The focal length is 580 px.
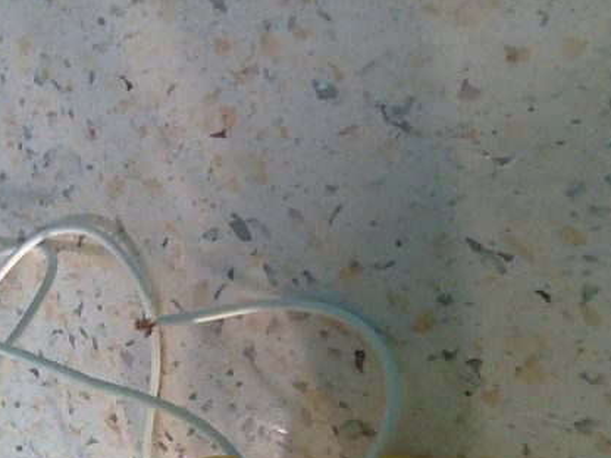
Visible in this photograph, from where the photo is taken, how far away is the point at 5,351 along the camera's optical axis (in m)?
0.12

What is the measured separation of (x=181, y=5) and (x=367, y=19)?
0.03 metres

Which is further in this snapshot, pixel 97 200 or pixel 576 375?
pixel 97 200

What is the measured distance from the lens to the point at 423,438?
87 millimetres

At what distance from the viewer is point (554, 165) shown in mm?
77

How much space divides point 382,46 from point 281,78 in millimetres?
17

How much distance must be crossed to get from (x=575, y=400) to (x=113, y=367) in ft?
0.27

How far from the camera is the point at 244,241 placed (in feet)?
0.32

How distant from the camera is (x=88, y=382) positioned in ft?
0.38

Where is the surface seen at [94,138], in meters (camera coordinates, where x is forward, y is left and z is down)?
(0.109, 0.040, -0.017)

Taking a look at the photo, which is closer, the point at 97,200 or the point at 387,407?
the point at 387,407

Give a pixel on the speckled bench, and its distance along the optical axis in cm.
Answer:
(557, 62), 7.6 cm

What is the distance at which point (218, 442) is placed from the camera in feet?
0.34

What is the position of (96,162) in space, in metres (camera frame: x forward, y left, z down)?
(0.109, 0.040, -0.013)

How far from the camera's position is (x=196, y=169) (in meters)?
0.10

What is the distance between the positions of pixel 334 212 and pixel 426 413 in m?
0.03

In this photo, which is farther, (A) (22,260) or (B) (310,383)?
(A) (22,260)

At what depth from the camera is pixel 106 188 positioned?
109 mm
